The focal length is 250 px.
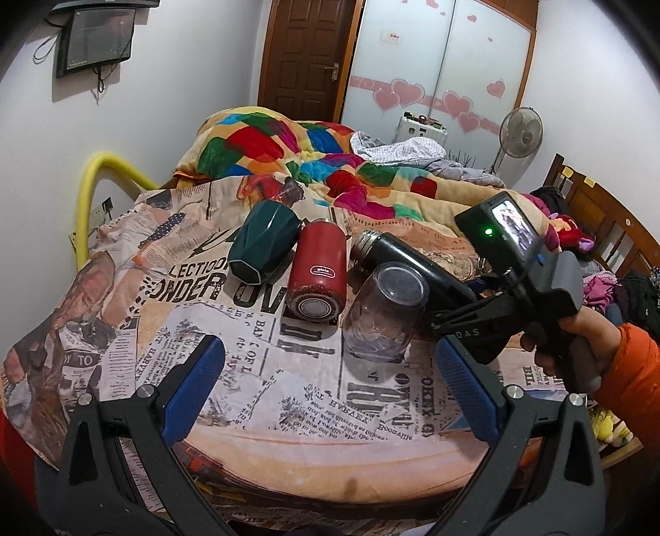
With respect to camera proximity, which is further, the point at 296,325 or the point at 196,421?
the point at 296,325

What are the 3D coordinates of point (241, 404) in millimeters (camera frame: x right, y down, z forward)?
(-79, 123, 191)

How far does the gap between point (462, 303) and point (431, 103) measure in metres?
2.112

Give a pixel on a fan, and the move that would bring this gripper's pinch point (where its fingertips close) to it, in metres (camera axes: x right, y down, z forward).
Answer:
[519, 132], offset (1.327, -0.972, 1.081)

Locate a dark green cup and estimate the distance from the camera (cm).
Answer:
(261, 247), 26.7 cm

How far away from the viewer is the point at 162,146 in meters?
1.189

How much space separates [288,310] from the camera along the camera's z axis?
0.274m

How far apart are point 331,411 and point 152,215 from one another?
57.1 centimetres

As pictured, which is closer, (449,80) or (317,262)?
(317,262)

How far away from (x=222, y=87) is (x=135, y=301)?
2161mm

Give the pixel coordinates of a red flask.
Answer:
(315, 271)

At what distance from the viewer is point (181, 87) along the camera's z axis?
1.126 metres

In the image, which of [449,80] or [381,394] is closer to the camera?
[381,394]

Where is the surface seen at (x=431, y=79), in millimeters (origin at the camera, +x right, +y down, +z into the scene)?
(823, -1511, 1522)

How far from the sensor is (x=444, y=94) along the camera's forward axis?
1580 mm

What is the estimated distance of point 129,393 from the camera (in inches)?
6.94

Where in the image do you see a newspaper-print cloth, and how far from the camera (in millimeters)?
[264,371], 218 millimeters

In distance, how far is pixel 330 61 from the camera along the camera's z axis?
6.371 feet

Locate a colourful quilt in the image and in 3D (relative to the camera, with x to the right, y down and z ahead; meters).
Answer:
(330, 156), at (0.000, -0.383, 0.834)

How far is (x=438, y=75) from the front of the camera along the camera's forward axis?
148.4 centimetres

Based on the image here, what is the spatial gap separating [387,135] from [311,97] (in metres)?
1.007

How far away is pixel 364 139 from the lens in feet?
3.185

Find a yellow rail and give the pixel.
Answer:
[85, 193]
